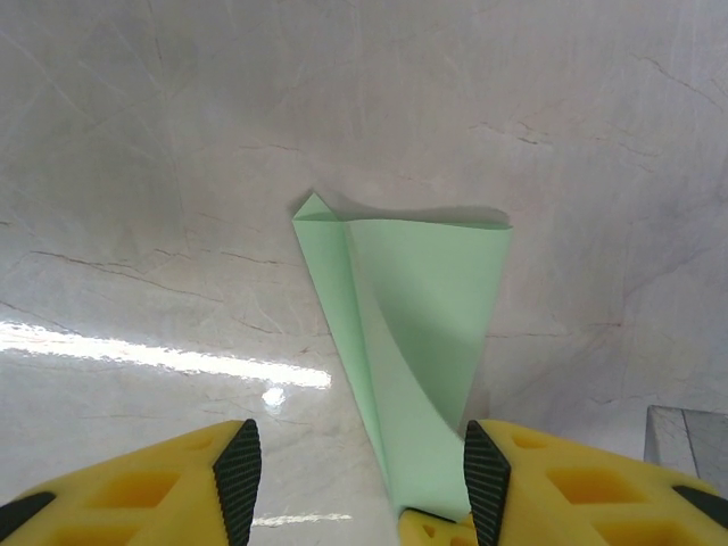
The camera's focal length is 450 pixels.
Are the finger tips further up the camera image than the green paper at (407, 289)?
no
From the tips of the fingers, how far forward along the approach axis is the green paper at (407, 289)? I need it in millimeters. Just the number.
77
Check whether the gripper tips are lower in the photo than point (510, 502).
no
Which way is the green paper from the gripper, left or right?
right
